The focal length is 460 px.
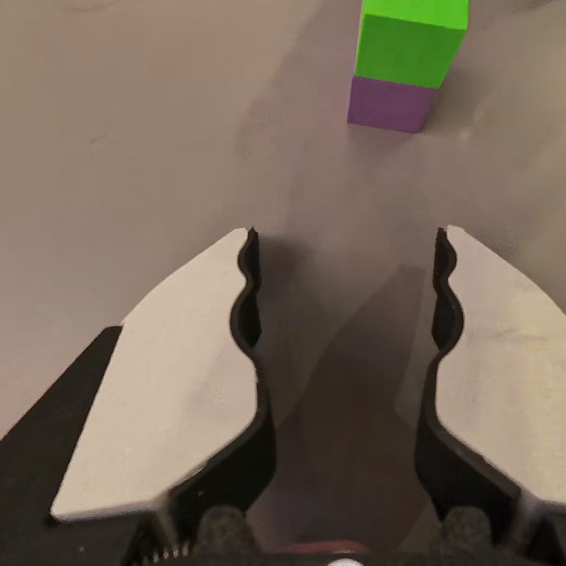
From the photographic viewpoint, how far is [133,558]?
2.42 inches

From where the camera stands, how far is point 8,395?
0.474ft

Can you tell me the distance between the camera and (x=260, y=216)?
0.495 feet

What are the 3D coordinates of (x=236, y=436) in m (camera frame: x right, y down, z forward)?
(-0.006, 0.023, 0.072)

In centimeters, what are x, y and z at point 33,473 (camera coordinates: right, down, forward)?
(-3.3, 2.6, 7.1)

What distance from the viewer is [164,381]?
0.083 meters

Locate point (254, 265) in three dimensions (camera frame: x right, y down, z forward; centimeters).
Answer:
(-0.6, -0.5, 12.2)

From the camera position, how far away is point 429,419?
0.070 meters

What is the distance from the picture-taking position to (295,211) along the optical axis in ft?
0.494

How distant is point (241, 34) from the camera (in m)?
0.162

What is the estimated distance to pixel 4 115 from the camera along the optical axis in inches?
6.29

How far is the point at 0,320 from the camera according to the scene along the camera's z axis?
0.148 metres
